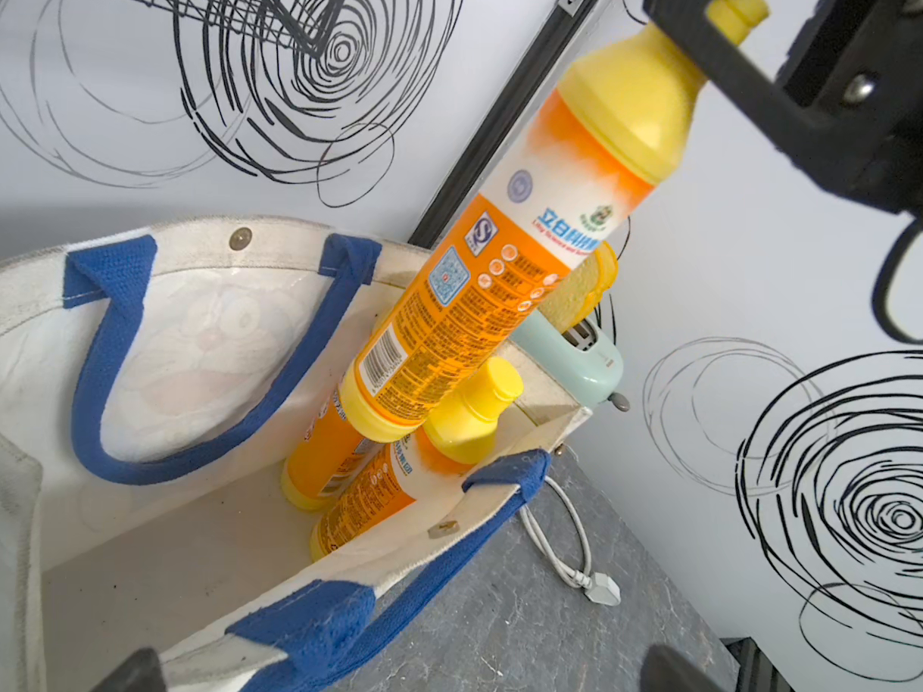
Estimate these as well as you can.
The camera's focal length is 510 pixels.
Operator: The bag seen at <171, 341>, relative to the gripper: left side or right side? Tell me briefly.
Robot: I'd say left.
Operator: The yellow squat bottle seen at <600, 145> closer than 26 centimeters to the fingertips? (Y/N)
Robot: Y
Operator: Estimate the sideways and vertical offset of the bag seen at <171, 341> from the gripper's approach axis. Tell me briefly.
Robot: Shift 13.0 centimeters left and 2.5 centimeters down.
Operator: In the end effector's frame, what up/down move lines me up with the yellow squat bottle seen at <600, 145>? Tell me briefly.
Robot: You'd move 7.6 centimeters up.
